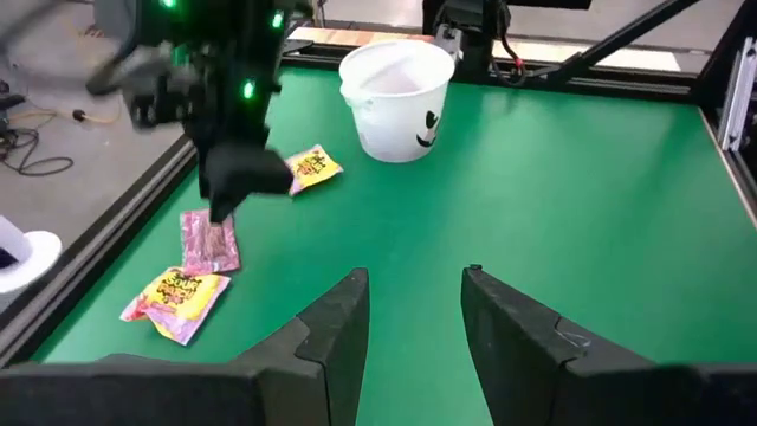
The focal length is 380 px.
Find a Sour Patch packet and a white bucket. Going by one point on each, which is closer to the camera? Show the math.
Sour Patch packet: at (178, 297), depth ≈ 39.4 cm
White bucket: at (395, 72), depth ≈ 55.4 cm
Compare the depths: 39.4 < 55.4
Closer: Sour Patch packet
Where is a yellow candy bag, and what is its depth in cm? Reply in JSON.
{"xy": [314, 167], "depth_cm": 52.2}
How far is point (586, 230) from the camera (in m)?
0.444
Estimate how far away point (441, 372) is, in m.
0.346
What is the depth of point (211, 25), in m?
0.265
